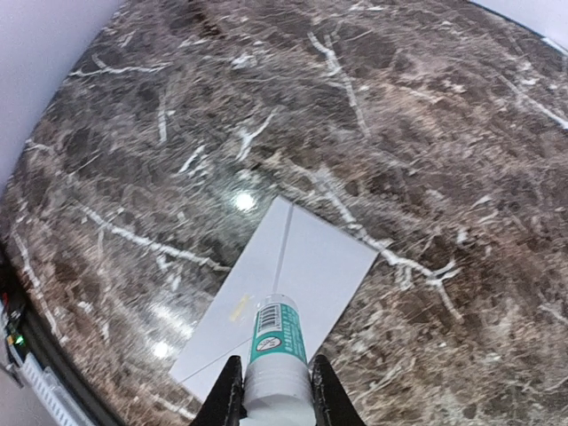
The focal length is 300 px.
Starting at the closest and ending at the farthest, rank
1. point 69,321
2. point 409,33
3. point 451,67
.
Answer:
point 451,67 → point 409,33 → point 69,321

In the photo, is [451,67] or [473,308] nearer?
[473,308]

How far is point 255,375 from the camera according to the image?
86 mm

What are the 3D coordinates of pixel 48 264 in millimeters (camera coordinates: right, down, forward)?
(-342, 77, 366)

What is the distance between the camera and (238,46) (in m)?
0.362

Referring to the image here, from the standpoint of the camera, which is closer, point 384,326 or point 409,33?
point 384,326

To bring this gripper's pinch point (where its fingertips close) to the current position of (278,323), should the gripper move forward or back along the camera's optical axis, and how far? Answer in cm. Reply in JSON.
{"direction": "forward", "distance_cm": 2.5}

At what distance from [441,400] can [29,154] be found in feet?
2.389

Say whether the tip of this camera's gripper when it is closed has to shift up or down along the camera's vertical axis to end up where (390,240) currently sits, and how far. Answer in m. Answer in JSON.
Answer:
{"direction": "up", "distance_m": 0.027}

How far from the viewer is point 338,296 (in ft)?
0.849

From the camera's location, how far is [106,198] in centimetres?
35.8

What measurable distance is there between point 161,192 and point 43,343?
309mm

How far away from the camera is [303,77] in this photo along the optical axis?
0.324 metres

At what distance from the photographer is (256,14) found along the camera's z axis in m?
0.371

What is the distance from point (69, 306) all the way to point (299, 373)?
0.391 meters

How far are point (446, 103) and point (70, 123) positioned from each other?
1.825 feet

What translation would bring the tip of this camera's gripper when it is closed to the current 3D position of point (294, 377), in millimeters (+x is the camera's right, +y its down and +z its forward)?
(5, -3, -11)

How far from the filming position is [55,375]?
320mm

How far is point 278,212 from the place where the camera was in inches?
11.47

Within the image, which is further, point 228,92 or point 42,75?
point 42,75

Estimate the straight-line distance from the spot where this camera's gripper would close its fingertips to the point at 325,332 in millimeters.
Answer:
174

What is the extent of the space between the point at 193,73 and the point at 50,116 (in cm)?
33.7

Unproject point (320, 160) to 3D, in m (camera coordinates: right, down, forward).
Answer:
(0.045, -0.053, 0.296)

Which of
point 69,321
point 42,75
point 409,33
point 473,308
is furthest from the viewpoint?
point 42,75

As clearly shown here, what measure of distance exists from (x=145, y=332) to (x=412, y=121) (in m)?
0.365

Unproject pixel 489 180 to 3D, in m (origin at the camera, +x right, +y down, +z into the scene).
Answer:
(0.210, -0.032, 0.247)

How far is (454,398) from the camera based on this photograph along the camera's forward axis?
21.0 centimetres
